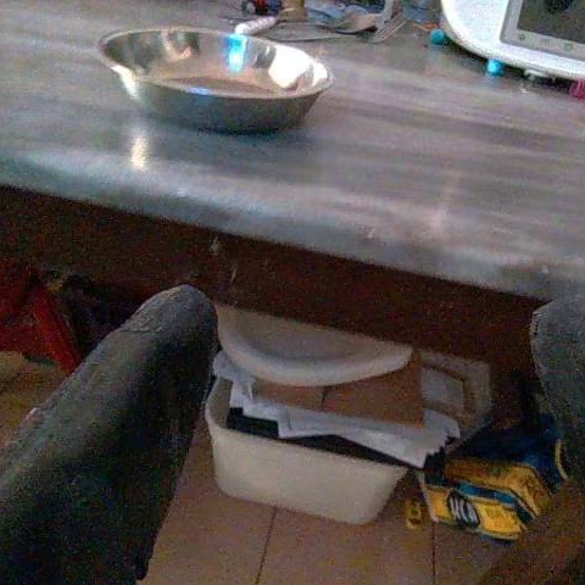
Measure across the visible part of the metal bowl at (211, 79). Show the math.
True span ~ 11.9 cm
Opposite edges: (107, 64), (318, 96)
Span in pixels = sqrt((318 - 107)**2 + (96 - 64)**2) = 213 px
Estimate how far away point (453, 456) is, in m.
0.78
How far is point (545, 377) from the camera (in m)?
0.10
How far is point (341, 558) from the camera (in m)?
0.82
